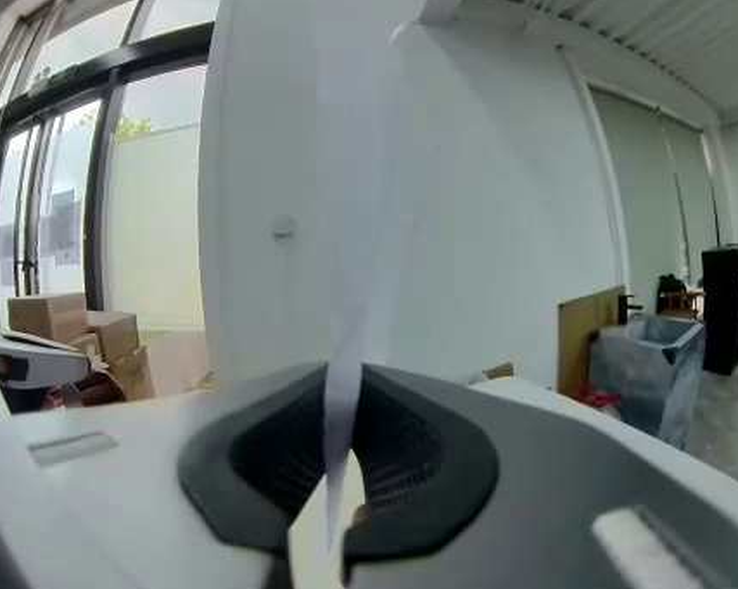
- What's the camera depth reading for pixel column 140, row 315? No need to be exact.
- About 1.3 m
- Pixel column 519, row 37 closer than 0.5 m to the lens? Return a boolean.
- False
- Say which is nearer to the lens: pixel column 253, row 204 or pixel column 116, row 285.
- Pixel column 253, row 204
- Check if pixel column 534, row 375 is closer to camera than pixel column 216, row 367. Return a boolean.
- False
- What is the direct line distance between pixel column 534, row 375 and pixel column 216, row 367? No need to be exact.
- About 1.5 m
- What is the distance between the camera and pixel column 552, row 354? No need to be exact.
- About 1.3 m
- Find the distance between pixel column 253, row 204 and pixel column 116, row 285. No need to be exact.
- About 1.2 m
